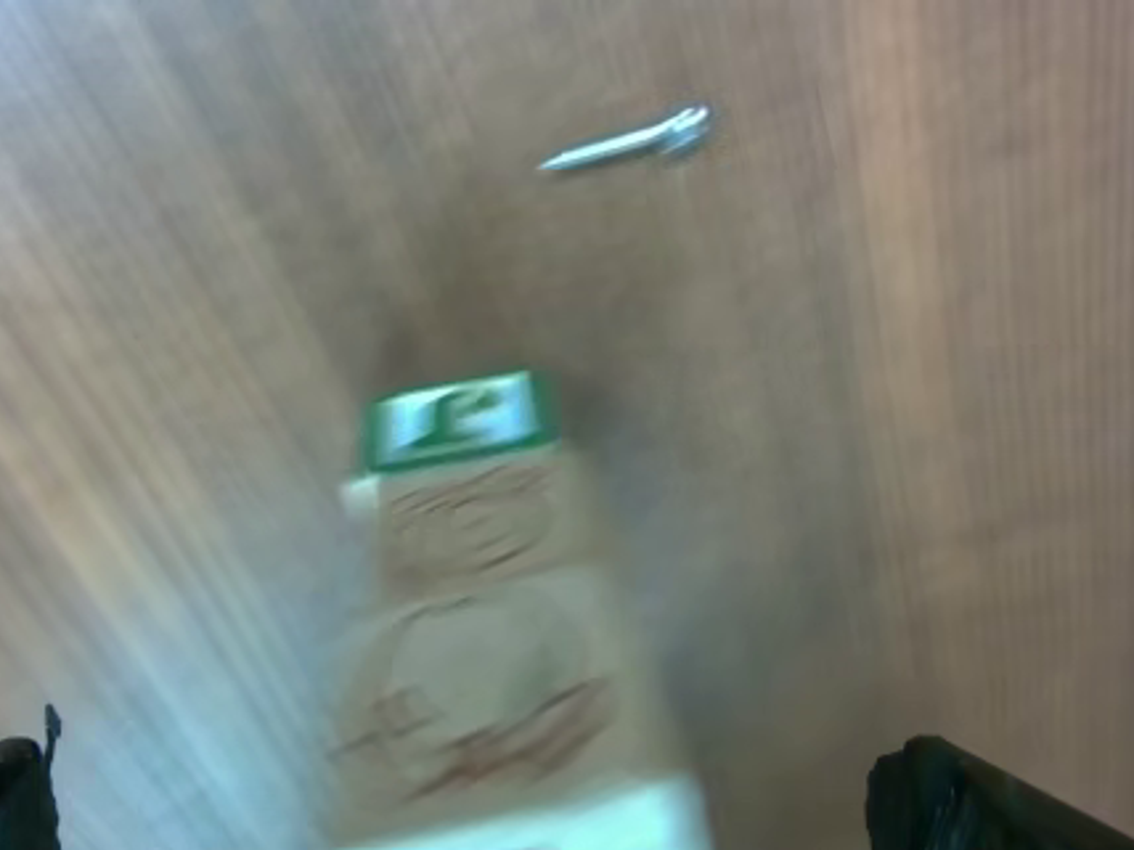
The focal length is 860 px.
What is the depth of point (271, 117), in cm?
12.6
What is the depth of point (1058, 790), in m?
0.213
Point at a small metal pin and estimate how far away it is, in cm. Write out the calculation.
Pixel: (679, 131)
Endpoints: (565, 171), (710, 121)
Size in the image = √((710 − 565)² + (171 − 121)²) = 153 px
Actual size ≈ 2.3 cm
Depth = focal length × actual size ÷ size in the image = 860 × 2.3 ÷ 153 = 12.9 cm
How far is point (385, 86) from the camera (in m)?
0.126
